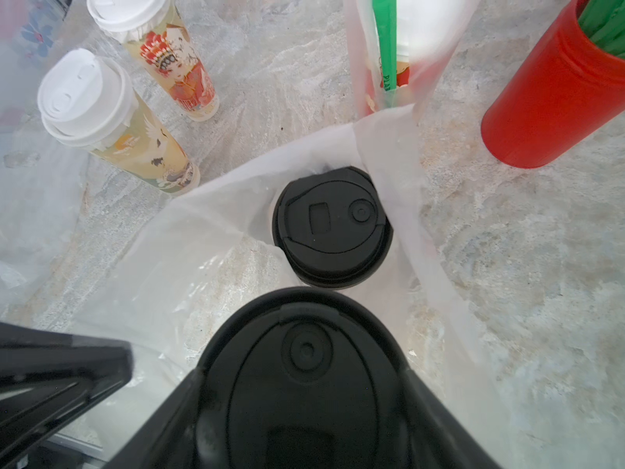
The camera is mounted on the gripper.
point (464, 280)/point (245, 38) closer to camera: Point (464, 280)
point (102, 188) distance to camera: 0.430 m
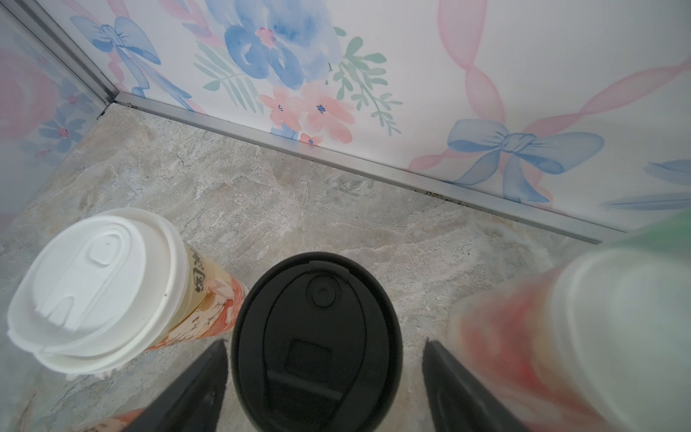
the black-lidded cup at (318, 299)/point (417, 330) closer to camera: The black-lidded cup at (318, 299)
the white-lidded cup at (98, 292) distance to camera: 0.129 m
